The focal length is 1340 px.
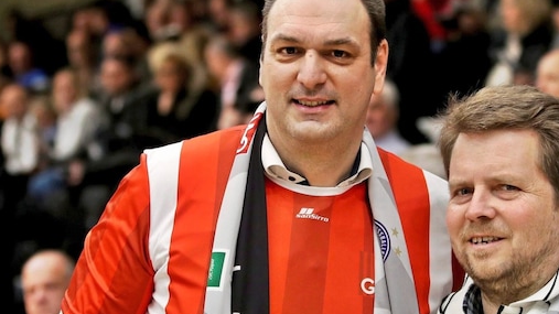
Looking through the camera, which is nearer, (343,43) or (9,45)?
(343,43)

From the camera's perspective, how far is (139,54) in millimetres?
11924

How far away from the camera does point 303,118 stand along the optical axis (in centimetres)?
303

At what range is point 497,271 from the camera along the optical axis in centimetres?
275

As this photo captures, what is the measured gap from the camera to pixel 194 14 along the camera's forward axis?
12920 mm

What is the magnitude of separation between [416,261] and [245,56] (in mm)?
6890

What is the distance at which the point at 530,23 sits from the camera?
8.32 meters

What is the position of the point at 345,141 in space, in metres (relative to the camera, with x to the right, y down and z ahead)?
(0.15, -0.04, 3.09)

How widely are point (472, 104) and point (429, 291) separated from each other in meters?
0.50

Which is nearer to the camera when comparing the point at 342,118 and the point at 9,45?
the point at 342,118

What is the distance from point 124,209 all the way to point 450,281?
0.79 meters

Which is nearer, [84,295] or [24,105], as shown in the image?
[84,295]

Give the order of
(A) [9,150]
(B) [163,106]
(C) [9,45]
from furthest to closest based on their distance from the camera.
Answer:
(C) [9,45]
(A) [9,150]
(B) [163,106]

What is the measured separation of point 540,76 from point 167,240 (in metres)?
4.11

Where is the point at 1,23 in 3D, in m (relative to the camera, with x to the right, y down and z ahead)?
(-3.70, -1.78, 17.91)

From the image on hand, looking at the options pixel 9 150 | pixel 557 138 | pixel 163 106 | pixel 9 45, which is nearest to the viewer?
pixel 557 138

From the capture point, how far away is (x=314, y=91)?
3016mm

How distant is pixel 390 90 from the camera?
739cm

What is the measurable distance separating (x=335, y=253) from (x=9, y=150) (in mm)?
8876

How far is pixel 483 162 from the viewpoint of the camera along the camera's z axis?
9.25ft

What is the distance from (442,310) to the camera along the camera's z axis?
299cm

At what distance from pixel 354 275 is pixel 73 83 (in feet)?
27.2

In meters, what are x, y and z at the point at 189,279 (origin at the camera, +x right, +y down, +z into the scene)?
(-0.20, 0.28, 3.02)
